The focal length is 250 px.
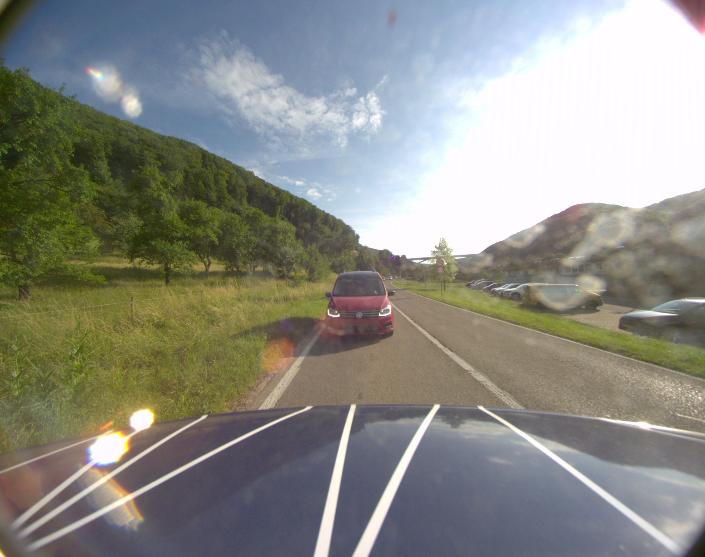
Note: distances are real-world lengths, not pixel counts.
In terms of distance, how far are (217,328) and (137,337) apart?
202 centimetres

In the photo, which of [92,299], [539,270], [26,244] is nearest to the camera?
[26,244]

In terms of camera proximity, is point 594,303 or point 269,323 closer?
point 269,323

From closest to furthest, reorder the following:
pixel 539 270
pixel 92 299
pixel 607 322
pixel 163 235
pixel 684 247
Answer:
pixel 92 299
pixel 607 322
pixel 163 235
pixel 684 247
pixel 539 270

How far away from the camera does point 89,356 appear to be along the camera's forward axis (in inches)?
182

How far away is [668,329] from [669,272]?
55.9ft

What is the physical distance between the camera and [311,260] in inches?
1279

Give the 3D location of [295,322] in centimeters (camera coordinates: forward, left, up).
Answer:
(837, 197, -141)

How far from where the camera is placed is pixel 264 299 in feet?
51.2

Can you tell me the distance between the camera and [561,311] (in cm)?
1860

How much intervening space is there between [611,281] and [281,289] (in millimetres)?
39445

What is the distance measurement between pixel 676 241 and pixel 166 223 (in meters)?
41.9

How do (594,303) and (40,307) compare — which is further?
(594,303)

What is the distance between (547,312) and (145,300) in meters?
25.5

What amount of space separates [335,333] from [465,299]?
18104 millimetres

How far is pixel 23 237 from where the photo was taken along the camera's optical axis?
28.8 ft

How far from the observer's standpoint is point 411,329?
797 cm

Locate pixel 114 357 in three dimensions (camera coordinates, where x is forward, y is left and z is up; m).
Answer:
(4.26, 4.13, -1.31)

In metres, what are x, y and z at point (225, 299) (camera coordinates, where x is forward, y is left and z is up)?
(12.54, 6.48, -0.93)

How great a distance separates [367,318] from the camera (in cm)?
586

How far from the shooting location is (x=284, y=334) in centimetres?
684

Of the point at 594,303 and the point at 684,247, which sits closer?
the point at 594,303

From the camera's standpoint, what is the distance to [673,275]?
19902 mm
